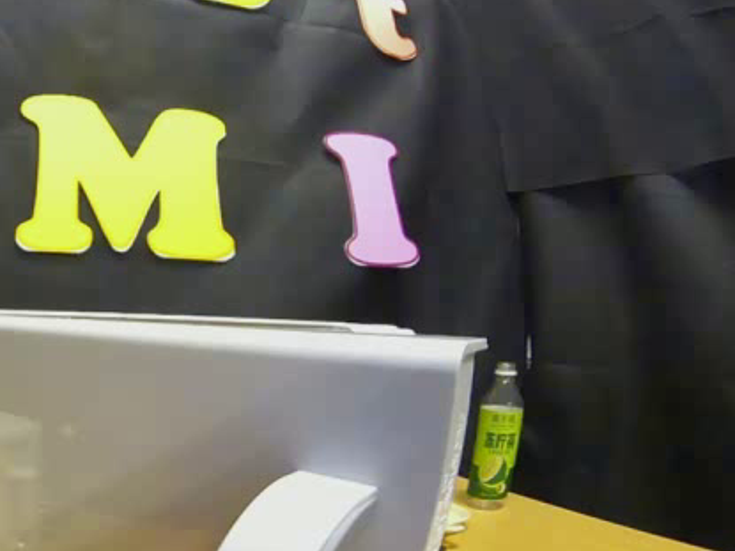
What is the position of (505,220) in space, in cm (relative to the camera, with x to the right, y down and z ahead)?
(35.3, -15.3, 137.0)

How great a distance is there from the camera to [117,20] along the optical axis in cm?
86.1

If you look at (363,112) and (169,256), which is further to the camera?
(363,112)

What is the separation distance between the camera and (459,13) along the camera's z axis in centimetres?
149.8

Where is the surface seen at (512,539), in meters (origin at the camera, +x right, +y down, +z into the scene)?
(0.208, 0.319, 0.601)

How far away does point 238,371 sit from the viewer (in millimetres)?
144

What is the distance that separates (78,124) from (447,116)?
85.8 centimetres

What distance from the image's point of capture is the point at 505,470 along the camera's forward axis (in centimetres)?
72.3

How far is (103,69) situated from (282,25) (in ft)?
1.400

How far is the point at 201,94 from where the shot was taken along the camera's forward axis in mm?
932

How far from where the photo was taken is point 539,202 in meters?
1.307

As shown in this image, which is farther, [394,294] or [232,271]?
[394,294]

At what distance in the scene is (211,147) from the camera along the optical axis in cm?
92.2

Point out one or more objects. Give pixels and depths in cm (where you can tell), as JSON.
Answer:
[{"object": "green bottle", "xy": [495, 434], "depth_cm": 72.5}, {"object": "door", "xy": [162, 488]}]

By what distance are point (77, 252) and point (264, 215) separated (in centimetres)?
33.4

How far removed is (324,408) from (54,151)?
79.4cm

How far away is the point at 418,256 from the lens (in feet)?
3.809

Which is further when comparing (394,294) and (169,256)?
(394,294)
